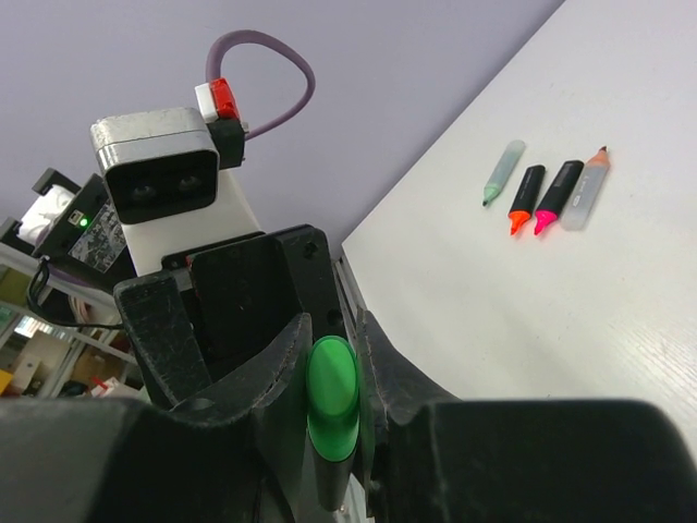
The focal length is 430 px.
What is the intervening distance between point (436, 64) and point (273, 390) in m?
0.743

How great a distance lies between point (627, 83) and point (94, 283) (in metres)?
0.570

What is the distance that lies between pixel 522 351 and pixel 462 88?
511mm

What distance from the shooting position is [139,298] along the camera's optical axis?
0.548ft

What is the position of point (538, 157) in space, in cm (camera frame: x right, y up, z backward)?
(23.7, 13.5, -53.9)

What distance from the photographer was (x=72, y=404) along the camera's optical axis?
0.034 metres

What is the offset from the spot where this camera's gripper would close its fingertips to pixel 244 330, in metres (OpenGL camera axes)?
(-0.044, -0.012, -0.052)

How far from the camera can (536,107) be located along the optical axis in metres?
0.595

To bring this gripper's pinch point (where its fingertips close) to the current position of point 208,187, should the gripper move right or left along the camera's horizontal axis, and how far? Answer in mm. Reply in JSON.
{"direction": "left", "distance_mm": 58}

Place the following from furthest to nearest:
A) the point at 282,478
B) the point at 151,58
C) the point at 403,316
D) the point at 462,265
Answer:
1. the point at 151,58
2. the point at 403,316
3. the point at 462,265
4. the point at 282,478

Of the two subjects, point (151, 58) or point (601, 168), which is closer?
point (601, 168)

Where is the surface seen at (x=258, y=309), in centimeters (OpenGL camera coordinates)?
(-4.3, -2.1, -20.3)

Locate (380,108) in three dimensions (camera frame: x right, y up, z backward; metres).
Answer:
(0.051, 0.265, -0.730)

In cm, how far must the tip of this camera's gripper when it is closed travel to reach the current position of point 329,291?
5.1

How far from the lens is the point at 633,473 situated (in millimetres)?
31

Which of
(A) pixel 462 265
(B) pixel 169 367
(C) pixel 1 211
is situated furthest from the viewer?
(C) pixel 1 211

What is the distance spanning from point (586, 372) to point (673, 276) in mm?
103

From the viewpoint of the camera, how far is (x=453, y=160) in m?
0.686

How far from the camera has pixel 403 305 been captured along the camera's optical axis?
0.589 m

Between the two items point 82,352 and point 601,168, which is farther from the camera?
point 82,352

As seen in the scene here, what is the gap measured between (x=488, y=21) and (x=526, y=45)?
7.5 cm

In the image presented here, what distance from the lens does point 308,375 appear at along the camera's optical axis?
0.125 m

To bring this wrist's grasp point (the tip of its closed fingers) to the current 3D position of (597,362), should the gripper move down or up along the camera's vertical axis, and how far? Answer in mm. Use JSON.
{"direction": "down", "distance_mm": 62}

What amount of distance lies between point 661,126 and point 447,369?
329 millimetres

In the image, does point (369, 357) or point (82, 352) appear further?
point (82, 352)

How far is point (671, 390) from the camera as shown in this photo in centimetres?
30.4

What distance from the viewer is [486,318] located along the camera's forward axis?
46.7 centimetres
